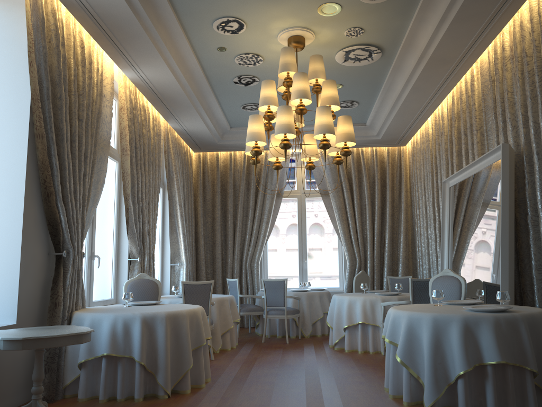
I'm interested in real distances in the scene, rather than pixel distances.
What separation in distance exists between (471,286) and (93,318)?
4.67 meters

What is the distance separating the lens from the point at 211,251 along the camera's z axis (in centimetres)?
1101

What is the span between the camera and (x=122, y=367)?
4587 millimetres

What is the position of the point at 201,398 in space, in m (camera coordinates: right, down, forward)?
(-0.68, 1.91, 4.59)

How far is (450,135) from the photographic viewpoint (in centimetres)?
796

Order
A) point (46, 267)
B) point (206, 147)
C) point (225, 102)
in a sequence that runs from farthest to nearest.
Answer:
point (206, 147) → point (225, 102) → point (46, 267)

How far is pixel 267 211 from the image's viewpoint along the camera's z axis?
10748 mm

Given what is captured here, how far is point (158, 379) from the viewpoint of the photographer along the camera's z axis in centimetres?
463

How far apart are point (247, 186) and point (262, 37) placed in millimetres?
5201

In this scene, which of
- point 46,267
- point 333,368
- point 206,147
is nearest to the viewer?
point 46,267

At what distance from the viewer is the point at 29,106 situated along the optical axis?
472 cm

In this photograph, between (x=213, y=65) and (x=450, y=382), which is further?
(x=213, y=65)

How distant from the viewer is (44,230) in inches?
194

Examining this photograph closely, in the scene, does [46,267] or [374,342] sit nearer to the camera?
[46,267]

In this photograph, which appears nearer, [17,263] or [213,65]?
[17,263]

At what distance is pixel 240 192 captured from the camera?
1093 centimetres

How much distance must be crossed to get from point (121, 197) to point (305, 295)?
3.85 m

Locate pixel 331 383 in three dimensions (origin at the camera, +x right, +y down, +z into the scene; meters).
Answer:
(0.66, 1.97, 5.13)

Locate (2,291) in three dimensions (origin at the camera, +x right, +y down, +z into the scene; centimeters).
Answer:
(-255, 83, 446)

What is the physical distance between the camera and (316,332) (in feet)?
29.3

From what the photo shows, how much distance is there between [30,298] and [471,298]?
5.25 metres

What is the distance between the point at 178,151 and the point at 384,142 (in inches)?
180

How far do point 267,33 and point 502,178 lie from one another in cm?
341
